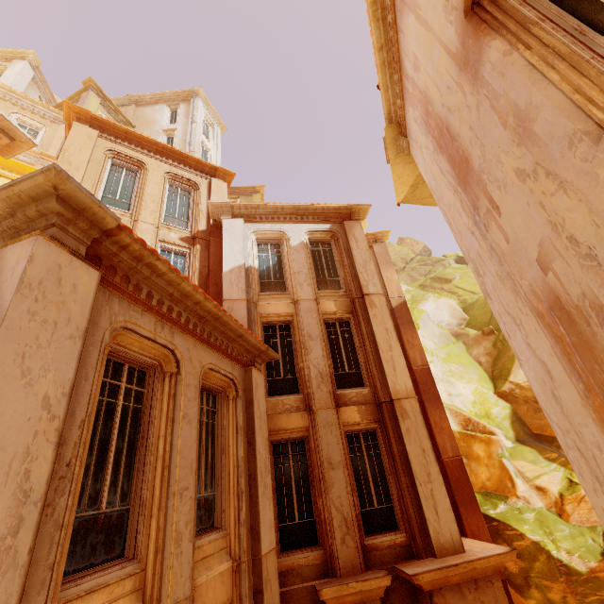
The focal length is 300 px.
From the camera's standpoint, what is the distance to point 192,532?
4637mm

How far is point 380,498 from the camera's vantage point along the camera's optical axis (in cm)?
852

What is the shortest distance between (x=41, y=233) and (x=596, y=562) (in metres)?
19.6

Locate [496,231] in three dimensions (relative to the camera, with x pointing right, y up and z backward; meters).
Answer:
(3.79, 1.37, -5.88)

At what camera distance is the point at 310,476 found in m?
8.52

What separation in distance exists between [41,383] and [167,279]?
244 cm

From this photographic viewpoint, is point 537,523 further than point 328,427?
Yes

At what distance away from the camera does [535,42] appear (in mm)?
3578

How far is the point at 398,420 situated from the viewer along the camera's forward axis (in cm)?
905

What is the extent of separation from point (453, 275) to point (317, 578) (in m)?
33.6

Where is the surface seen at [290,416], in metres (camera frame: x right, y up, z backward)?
(-0.35, -3.43, -9.03)

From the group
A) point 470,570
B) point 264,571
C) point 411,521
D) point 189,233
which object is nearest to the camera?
point 264,571

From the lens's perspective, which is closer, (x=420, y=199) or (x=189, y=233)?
(x=189, y=233)

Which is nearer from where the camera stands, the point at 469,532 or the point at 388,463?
the point at 388,463

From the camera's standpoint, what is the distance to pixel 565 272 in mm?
4129

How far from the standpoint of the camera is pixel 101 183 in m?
11.6

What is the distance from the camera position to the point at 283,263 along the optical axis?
12.3m

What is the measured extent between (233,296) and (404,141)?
26.9 ft

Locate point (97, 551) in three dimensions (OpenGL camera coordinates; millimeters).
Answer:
(-2478, -3027, -3662)

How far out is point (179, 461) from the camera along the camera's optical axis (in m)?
4.76

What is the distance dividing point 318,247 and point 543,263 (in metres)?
9.14

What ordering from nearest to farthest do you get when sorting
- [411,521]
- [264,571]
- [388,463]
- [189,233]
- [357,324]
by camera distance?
[264,571], [411,521], [388,463], [357,324], [189,233]

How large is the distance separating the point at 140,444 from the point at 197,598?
248cm
